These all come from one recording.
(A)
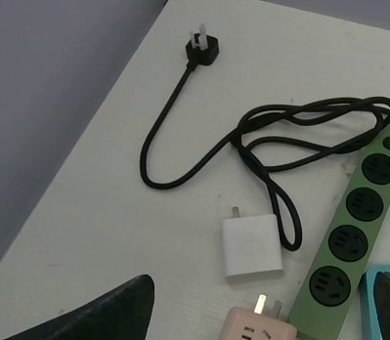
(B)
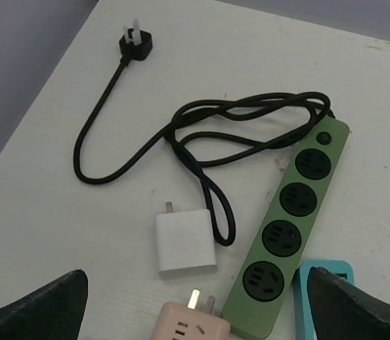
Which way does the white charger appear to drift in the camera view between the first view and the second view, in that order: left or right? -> Left
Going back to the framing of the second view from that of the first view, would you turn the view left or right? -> Right
